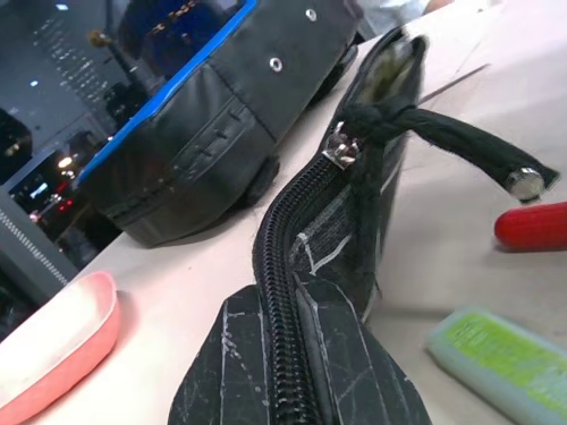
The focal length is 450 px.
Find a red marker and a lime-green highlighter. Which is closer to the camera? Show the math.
Red marker: at (563, 226), depth ≈ 17.8 cm
Lime-green highlighter: at (540, 384), depth ≈ 13.6 cm
Comparison: 13.6 < 17.8
Closer to the camera: lime-green highlighter
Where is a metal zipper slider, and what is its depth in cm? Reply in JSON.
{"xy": [341, 150], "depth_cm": 11.6}
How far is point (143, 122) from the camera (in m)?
0.374
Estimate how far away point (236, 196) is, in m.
0.414
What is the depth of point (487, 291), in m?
0.186
